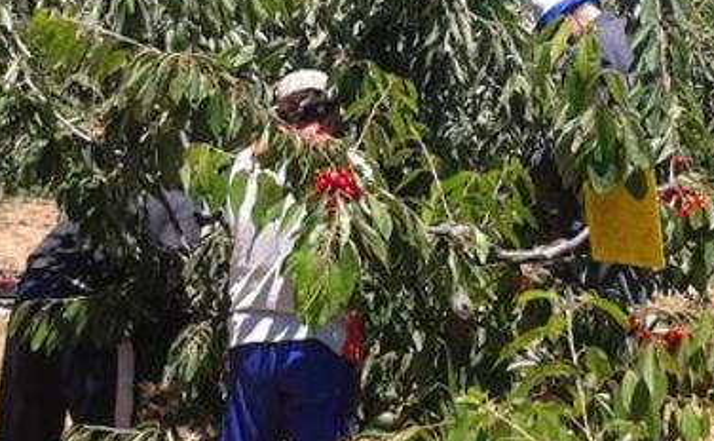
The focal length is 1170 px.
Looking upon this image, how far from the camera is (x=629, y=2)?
8.59 feet

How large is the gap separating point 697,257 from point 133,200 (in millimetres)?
1436

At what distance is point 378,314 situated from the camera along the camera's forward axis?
9.12ft

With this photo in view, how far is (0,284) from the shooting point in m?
8.13

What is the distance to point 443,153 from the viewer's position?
3.15 metres

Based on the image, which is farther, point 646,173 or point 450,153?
point 450,153

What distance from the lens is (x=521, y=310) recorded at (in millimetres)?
2644

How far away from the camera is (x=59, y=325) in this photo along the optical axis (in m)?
3.23

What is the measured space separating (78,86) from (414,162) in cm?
108

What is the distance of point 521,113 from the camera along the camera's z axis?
3089mm

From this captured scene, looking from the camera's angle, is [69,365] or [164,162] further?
[69,365]

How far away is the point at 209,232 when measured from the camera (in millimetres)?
3252

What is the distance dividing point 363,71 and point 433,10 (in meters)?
0.23

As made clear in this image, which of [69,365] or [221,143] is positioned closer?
[221,143]

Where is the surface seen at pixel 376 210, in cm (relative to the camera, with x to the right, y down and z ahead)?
(3, -2, 198)

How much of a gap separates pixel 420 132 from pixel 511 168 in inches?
10.9

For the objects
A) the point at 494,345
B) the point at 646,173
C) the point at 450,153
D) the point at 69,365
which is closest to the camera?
the point at 646,173

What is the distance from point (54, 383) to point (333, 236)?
237 cm

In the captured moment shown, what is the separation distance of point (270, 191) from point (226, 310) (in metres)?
1.25

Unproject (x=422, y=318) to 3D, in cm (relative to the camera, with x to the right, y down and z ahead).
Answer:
(16, 23, 281)

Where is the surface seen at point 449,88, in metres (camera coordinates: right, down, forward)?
(0.24, -0.35, 3.09)

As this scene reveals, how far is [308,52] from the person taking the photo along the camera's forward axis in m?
3.17

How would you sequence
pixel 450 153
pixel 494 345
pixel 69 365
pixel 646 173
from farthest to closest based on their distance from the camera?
pixel 69 365 > pixel 450 153 > pixel 494 345 > pixel 646 173
